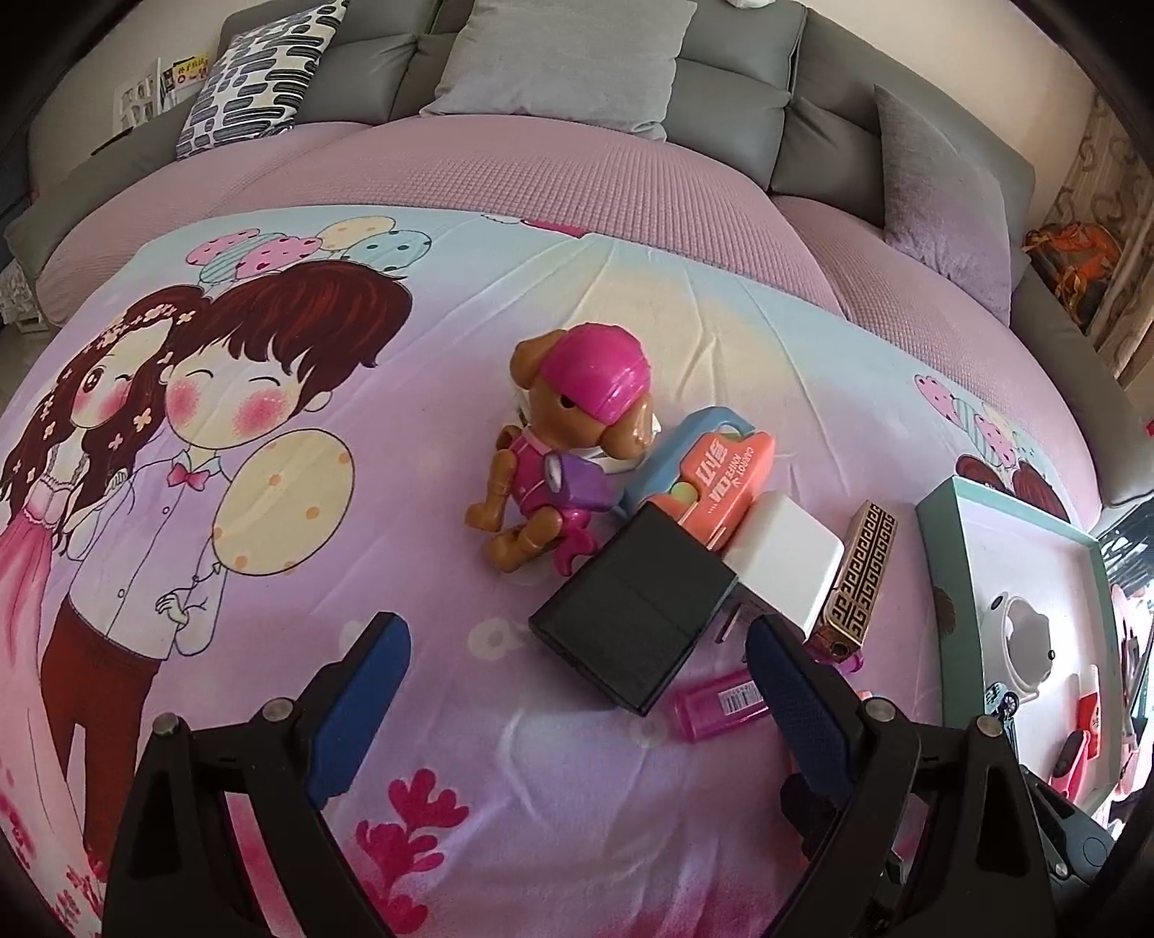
the toy dog at (586, 376) depth from viewpoint ... 5 inches
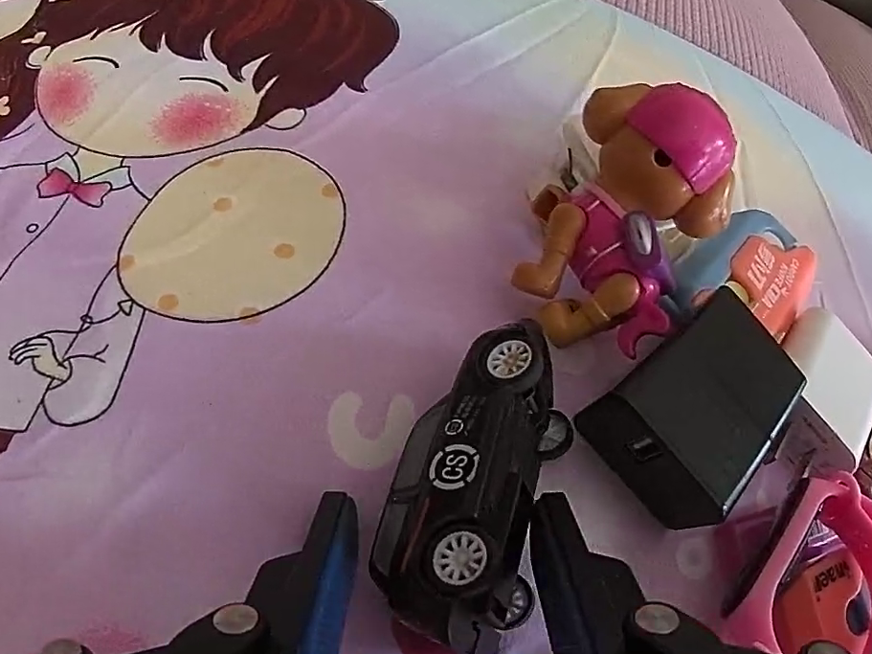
the black toy car depth from viewpoint ... 4 inches
